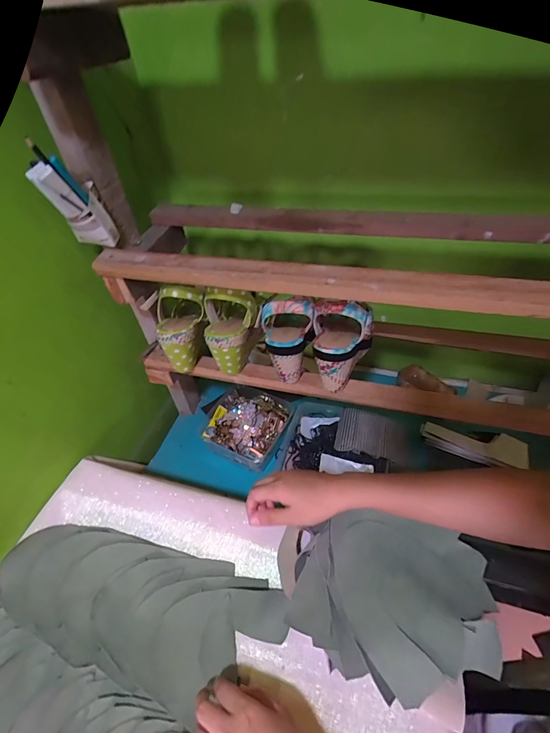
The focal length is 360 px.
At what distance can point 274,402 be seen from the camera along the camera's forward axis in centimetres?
78.9

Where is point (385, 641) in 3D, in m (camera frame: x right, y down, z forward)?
(0.122, 0.305, 0.401)

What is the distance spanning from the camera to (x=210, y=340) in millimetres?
541

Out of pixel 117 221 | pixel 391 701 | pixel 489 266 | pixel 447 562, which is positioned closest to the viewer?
pixel 391 701

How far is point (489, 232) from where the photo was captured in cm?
48.5

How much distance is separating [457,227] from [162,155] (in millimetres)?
595

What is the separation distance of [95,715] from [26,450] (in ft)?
1.131

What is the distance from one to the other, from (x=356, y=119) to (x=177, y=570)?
84.3 cm

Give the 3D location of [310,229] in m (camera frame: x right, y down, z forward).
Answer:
(0.054, -0.210, 0.556)

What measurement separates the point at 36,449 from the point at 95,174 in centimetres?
41.8

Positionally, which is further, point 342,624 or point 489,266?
point 489,266

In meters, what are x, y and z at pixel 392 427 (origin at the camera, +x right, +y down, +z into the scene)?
(0.238, 0.122, 0.731)

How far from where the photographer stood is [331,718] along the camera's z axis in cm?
39.5

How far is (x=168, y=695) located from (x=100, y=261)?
549 millimetres

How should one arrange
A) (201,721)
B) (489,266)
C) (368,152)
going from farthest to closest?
1. (368,152)
2. (489,266)
3. (201,721)

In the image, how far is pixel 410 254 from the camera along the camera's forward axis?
27.88 inches

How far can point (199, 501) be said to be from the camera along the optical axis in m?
0.565

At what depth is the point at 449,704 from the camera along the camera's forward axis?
1.268 feet

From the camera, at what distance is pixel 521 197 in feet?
1.967

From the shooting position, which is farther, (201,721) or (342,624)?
(342,624)

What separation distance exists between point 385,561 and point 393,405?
0.211 metres

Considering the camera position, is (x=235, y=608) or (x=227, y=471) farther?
(x=227, y=471)

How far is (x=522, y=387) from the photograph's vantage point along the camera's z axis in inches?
33.81
